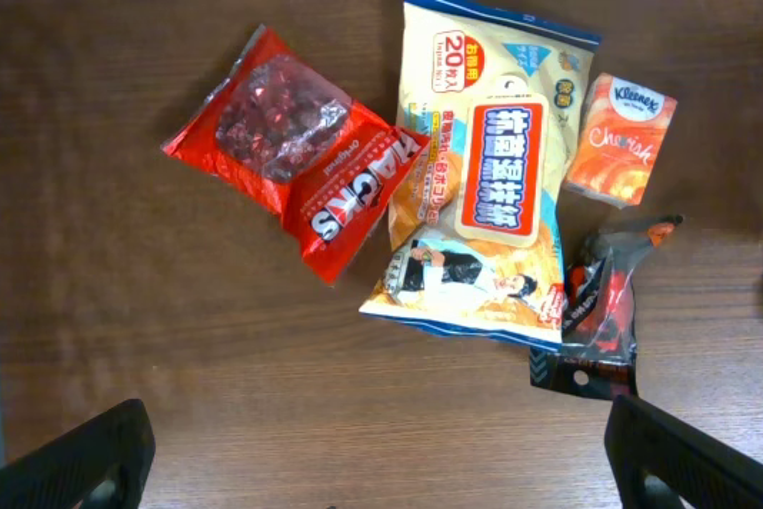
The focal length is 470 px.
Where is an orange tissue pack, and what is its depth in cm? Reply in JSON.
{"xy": [622, 132], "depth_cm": 29.9}
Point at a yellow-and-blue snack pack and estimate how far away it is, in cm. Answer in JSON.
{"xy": [487, 186], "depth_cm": 29.2}
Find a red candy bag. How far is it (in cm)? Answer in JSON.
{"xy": [299, 150], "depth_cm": 30.5}
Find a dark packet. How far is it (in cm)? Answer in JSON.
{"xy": [596, 309], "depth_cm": 29.6}
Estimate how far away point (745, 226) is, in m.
0.328
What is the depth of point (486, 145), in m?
0.296
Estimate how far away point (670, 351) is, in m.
0.330
